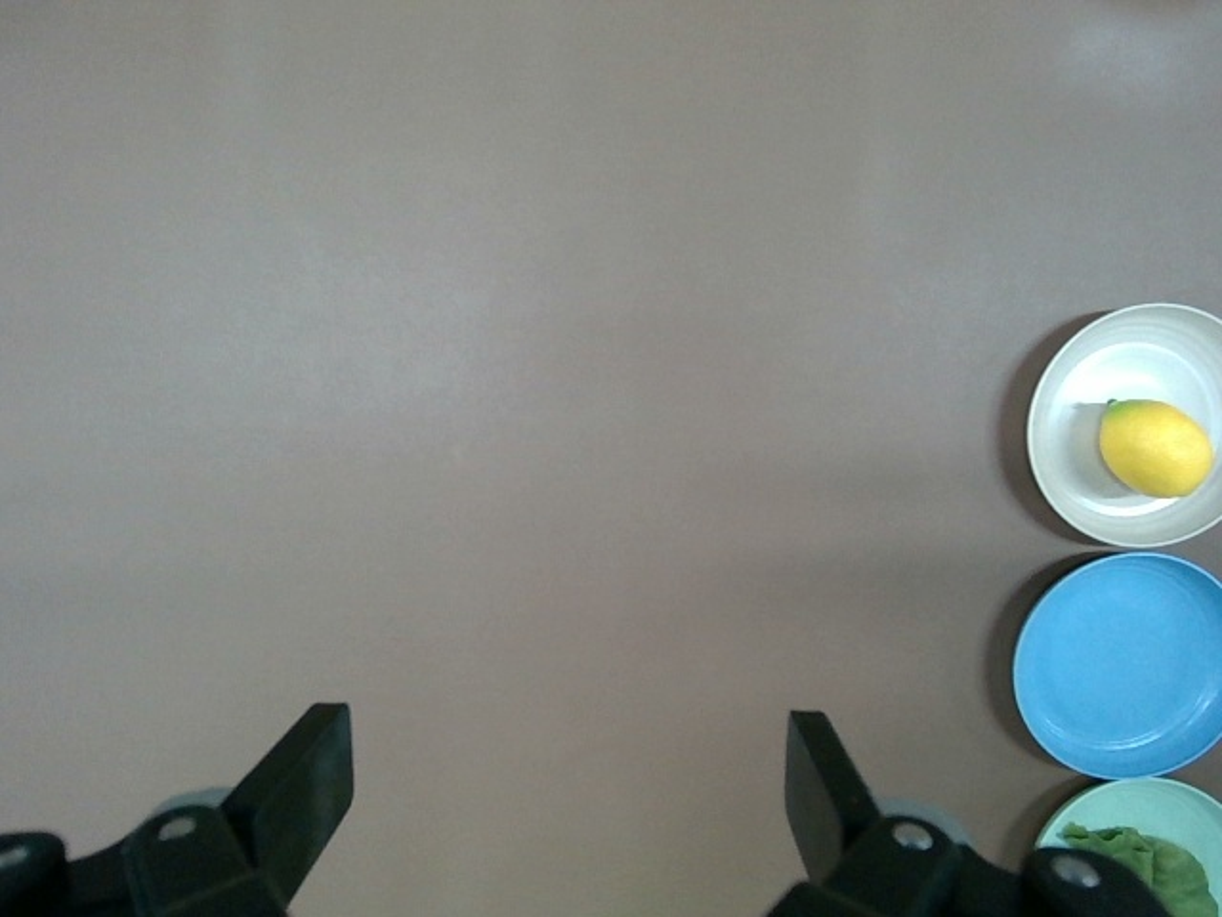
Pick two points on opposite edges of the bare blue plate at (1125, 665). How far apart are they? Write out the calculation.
Actual size ≈ 19.1 cm
Opposite edges: (1116, 554), (1116, 778)
Apparent size = 778 − 554 = 224 px
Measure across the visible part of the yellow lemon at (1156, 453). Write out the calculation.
Actual size ≈ 7.4 cm
Opposite edges: (1156, 402), (1156, 497)
Apparent size = 497 − 402 = 95 px
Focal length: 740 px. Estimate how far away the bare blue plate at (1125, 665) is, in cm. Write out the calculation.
Distance = focal length × actual size ÷ apparent size = 740 × 19.1 ÷ 224 = 63.1 cm
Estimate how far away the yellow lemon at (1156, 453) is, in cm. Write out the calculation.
Distance = focal length × actual size ÷ apparent size = 740 × 7.4 ÷ 95 = 57.6 cm
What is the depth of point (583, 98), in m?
0.59
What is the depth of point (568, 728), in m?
0.64
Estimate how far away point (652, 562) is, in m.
0.63
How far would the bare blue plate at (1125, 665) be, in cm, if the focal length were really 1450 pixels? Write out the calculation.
Distance = focal length × actual size ÷ apparent size = 1450 × 19.1 ÷ 224 = 123.6 cm
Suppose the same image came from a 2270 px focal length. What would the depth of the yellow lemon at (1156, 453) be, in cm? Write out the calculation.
Distance = focal length × actual size ÷ apparent size = 2270 × 7.4 ÷ 95 = 176.8 cm
